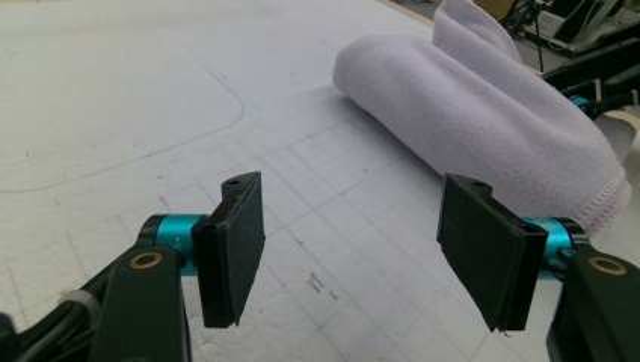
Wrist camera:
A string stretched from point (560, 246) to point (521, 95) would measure 15 centimetres.
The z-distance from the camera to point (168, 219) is 8 centimetres.
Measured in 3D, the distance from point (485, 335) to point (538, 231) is 9 centimetres.
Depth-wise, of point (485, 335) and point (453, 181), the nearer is point (453, 181).
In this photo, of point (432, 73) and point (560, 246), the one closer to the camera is point (560, 246).
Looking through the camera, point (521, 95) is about 20 centimetres away.
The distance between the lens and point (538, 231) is 7 centimetres.
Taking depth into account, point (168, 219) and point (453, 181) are 8 centimetres apart.
